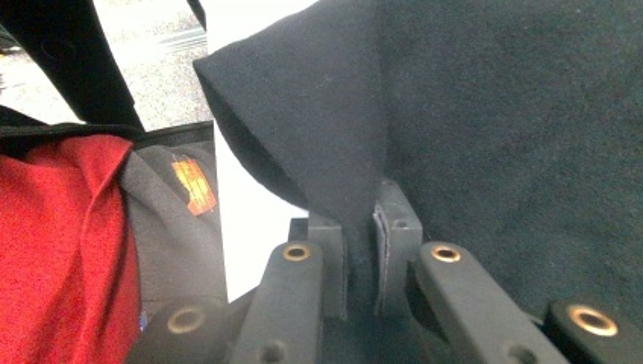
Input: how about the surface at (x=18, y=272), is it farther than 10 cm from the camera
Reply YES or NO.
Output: YES.
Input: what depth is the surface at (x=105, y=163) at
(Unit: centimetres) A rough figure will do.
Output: Maybe 22 cm.
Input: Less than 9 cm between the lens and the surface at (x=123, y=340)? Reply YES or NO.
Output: NO.
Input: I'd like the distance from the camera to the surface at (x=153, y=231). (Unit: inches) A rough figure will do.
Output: The depth is 9 in.
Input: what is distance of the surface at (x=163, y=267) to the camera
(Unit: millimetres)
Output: Estimated at 209 mm.
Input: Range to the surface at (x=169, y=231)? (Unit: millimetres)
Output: About 223 mm from the camera.
